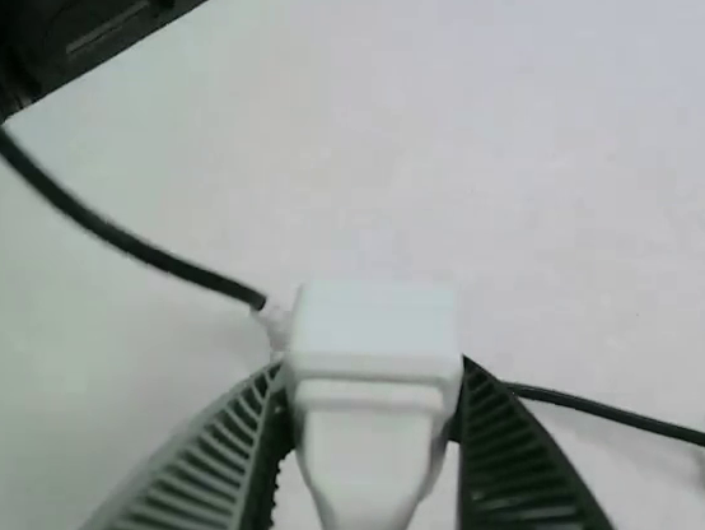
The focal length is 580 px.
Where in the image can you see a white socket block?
(369, 358)

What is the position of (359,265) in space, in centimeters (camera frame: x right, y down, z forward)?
(0.2, 0.0, 19.7)

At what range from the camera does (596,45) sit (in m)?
0.208

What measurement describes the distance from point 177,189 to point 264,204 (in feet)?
0.103

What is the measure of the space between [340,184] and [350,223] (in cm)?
1.5

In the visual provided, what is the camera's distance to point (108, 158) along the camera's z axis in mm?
205

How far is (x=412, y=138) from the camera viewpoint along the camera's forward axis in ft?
0.666

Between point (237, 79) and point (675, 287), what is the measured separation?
0.165 metres

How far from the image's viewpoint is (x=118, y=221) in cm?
20.3

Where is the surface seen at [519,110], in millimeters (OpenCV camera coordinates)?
(59, -54, 205)

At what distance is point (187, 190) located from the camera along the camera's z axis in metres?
0.203

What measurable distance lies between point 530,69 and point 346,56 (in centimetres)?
6.5

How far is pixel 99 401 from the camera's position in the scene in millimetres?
192

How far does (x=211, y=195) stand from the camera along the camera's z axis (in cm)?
20.2

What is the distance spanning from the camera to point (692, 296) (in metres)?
0.192
